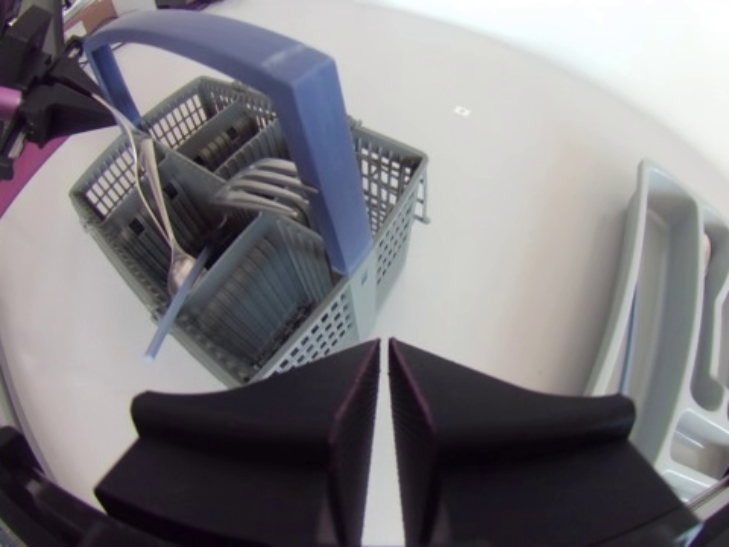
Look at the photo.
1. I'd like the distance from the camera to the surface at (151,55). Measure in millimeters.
approximately 541 mm
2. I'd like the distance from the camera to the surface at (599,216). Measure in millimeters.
approximately 299 mm
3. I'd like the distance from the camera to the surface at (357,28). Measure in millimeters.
approximately 505 mm
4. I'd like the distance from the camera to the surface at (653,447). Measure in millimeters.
approximately 161 mm
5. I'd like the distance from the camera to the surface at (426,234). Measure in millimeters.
approximately 293 mm
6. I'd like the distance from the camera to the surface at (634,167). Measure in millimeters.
approximately 334 mm
